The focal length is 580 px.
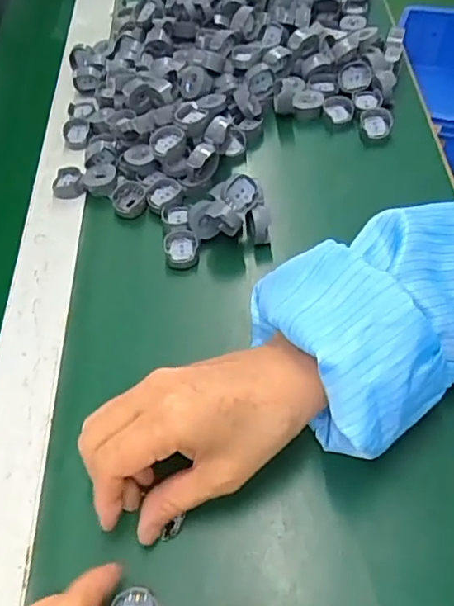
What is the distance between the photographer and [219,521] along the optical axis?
1.061 feet

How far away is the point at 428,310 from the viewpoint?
315 millimetres

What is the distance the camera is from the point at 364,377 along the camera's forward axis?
10.96 inches

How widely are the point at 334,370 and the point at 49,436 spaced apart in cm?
18.9

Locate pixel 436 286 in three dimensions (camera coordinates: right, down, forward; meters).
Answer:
(0.115, -0.009, 0.326)

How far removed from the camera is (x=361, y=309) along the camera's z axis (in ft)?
0.95

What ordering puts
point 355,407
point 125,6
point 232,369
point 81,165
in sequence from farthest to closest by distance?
point 125,6 > point 81,165 > point 232,369 > point 355,407

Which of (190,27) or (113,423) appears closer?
(113,423)

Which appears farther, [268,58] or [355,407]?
[268,58]

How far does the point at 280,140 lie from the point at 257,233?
0.13m

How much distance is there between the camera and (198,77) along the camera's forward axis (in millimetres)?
507

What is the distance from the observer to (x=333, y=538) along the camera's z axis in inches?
12.56

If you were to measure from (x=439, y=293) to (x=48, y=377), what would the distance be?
0.25m

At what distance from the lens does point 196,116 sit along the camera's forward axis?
1.550 ft

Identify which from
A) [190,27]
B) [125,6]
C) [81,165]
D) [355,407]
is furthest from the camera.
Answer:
[125,6]

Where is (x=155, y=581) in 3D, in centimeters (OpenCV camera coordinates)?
(-3.8, 15.0, 30.6)

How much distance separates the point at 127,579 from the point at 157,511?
0.04 meters

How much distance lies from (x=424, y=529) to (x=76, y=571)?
0.19 meters

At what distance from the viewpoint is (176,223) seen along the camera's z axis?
44.2 cm

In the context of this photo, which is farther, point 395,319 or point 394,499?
point 394,499

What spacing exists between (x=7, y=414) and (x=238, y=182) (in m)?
0.23

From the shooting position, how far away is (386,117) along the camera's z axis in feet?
1.65

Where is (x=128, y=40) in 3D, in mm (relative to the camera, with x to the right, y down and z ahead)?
(-99, -262, 572)
